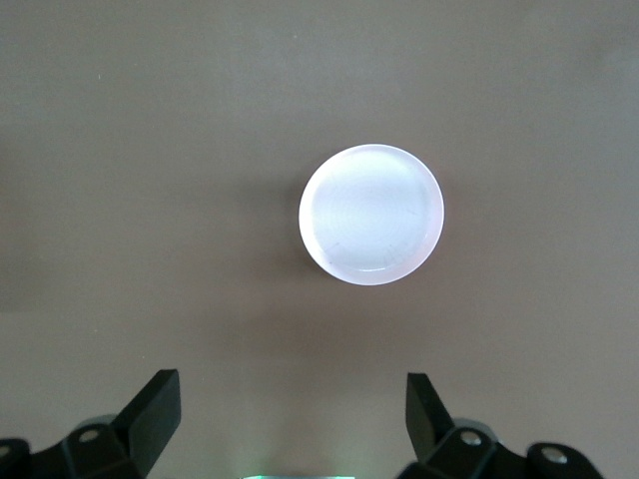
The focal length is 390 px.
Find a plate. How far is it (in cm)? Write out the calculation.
Pixel: (371, 205)
Edge pixels: (299, 215), (443, 215)
Size in the image = 443 - 299 = 144 px
Real size ≈ 18.5 cm
Distance = focal length * real size / size in the image = 390 * 18.5 / 144 = 50.1 cm
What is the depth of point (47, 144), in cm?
48.4
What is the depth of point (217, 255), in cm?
52.6
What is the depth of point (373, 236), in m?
0.513
